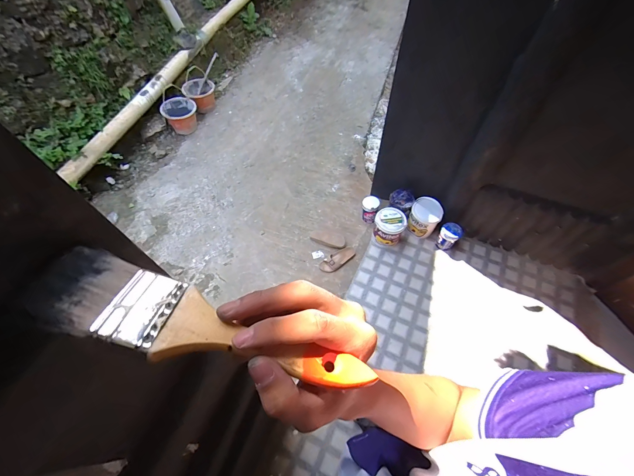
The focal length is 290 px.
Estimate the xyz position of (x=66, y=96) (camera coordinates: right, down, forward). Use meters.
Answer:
(-1.775, -1.003, 2.036)

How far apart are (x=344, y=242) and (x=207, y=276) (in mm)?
899

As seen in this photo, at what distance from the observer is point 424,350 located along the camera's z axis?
61.33 inches

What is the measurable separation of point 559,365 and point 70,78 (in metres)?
3.578

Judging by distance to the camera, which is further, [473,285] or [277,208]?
[277,208]

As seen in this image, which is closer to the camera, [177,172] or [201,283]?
[201,283]

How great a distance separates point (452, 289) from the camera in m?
1.765

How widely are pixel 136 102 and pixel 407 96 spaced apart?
2175 millimetres

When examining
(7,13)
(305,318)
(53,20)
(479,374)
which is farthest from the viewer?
(53,20)

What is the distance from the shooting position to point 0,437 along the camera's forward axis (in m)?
0.227

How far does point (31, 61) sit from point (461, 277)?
3.067 m

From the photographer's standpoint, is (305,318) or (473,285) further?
(473,285)

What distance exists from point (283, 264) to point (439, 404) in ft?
5.160

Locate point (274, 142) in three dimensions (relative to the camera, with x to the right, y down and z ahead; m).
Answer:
(-0.375, -0.843, 2.548)

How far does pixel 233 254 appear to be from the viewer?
1894 millimetres

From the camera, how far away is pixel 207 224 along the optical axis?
6.726ft

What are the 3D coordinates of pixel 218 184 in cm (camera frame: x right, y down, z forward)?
(-76.9, -41.0, 222.5)

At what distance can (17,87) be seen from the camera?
1.804m

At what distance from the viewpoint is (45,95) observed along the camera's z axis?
1944 millimetres

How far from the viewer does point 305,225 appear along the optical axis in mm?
2013

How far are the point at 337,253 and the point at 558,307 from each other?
1379 millimetres

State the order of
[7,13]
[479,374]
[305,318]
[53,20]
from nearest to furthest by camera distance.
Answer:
[305,318] → [479,374] → [7,13] → [53,20]

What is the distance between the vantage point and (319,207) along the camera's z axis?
210.9 cm
